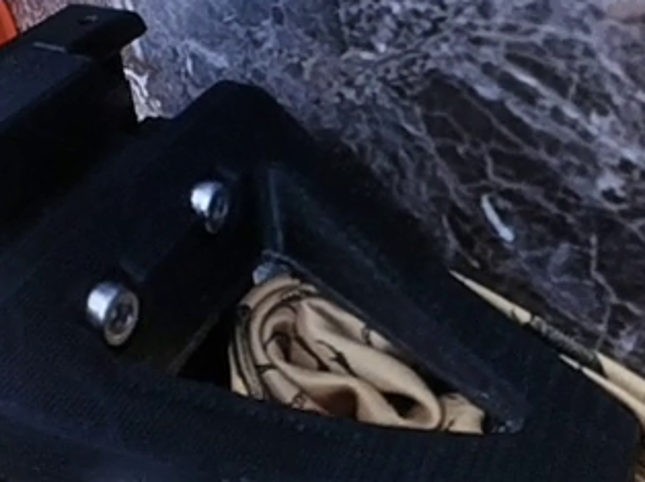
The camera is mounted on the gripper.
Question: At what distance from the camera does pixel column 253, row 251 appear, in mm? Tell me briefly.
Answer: The camera is separated from pixel column 253, row 251 by 102 millimetres.

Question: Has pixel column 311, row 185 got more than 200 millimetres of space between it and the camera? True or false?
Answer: False

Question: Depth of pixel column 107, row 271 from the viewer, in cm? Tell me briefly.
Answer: The distance from the camera to pixel column 107, row 271 is 8.0 centimetres.

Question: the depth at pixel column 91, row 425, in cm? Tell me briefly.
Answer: Pixel column 91, row 425 lies at roughly 6.9 centimetres from the camera.

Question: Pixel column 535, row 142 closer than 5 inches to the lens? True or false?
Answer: True

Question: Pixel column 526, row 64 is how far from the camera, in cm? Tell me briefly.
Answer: From where the picture was taken, pixel column 526, row 64 is about 7.4 centimetres away.

